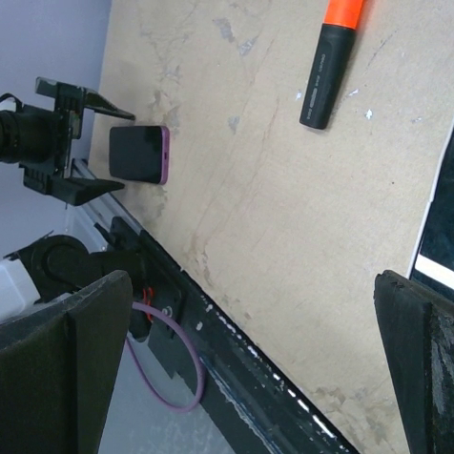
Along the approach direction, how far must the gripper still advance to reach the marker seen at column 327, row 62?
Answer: Looks like 20.4 cm.
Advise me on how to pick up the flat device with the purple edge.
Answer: Grip it gently by its opposite edges and avoid pressing on the dark screen.
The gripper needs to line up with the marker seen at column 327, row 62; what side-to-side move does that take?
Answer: 5.2 cm right, roughly.
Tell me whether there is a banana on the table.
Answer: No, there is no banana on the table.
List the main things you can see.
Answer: Highlighter, phone-like device, partly visible dark-screened device, robot arm, purple cable, table
